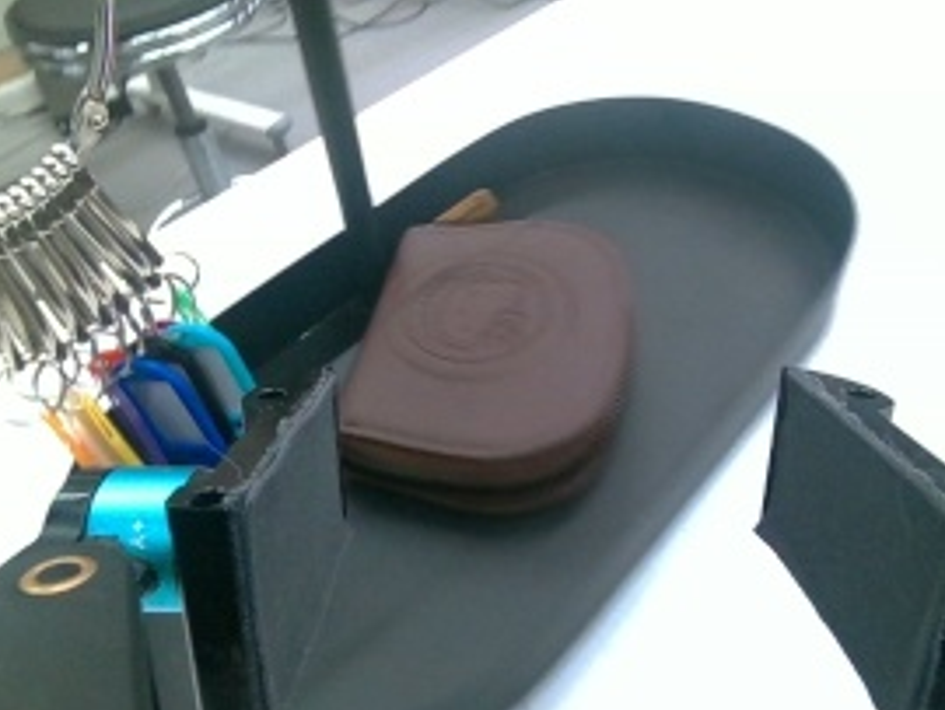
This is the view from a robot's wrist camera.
The estimated width of the brown pouch is 8.2 cm.
